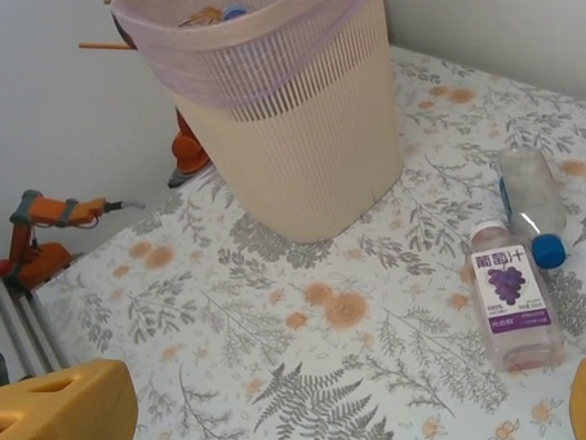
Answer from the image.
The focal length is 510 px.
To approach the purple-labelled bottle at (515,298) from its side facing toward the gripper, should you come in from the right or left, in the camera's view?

left

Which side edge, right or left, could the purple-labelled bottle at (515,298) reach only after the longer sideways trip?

left

